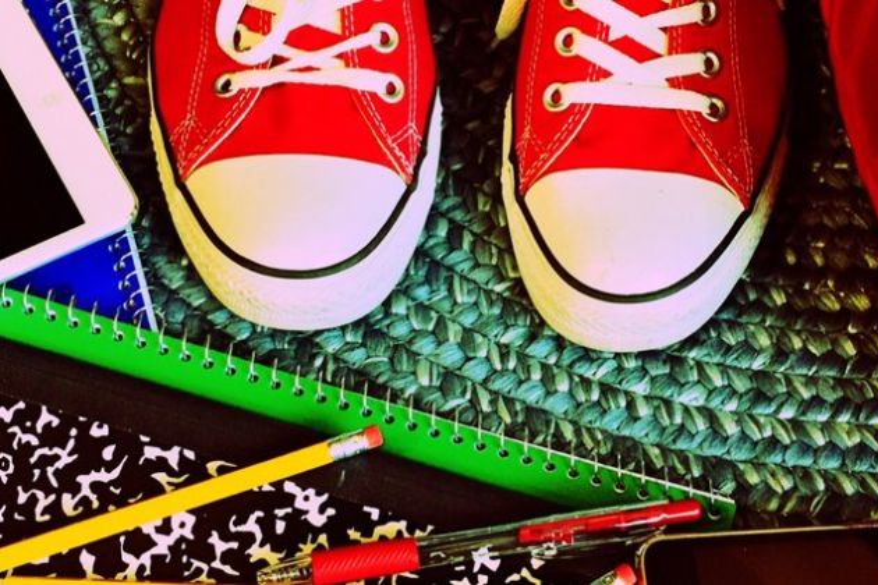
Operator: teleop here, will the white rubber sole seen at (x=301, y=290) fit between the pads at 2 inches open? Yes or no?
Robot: No
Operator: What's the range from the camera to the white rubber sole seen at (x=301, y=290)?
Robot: About 23.1 inches from the camera.
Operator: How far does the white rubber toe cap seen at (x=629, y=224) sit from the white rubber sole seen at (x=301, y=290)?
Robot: They're about 4.3 inches apart.
